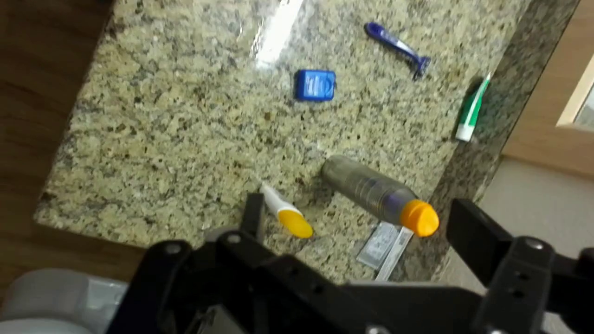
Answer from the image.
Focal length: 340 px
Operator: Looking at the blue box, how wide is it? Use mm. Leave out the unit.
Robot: 56
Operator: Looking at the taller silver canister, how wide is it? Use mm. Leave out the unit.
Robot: 47
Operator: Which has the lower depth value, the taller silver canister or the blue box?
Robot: taller silver canister
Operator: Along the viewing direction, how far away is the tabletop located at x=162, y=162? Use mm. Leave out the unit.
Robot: 421
